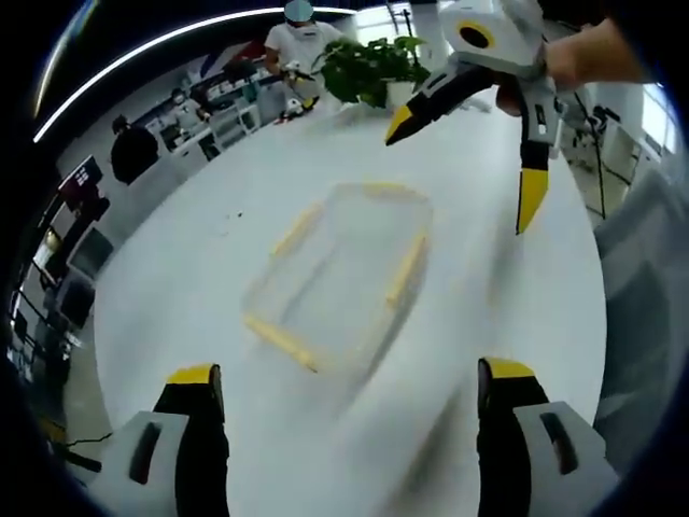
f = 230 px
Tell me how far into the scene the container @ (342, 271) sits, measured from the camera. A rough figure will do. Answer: 25 centimeters
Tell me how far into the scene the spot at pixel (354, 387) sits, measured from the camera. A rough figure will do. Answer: 17 centimeters
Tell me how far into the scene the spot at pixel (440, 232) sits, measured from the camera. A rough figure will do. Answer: 26 centimeters
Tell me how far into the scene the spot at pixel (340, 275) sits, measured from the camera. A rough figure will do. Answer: 25 centimeters
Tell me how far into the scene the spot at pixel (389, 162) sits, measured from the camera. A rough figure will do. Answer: 40 centimeters
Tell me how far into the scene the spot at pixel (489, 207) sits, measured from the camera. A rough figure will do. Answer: 27 centimeters
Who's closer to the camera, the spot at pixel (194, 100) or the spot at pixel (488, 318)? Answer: the spot at pixel (488, 318)
